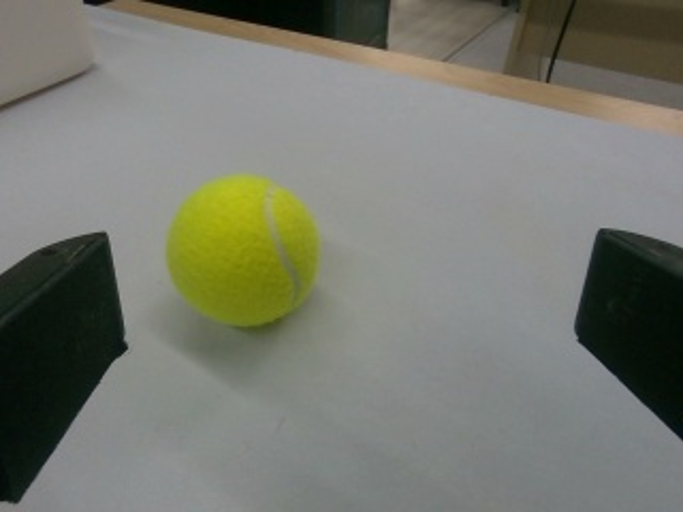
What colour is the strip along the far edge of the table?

The strip along the table's far edge is light brown, like wood.

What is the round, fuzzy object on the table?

A tennis ball

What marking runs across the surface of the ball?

A pale curved seam line runs across it.

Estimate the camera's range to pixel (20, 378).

The camera is 6.1 cm from pixel (20, 378).

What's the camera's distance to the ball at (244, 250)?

It's roughly 17.5 cm from the lens.

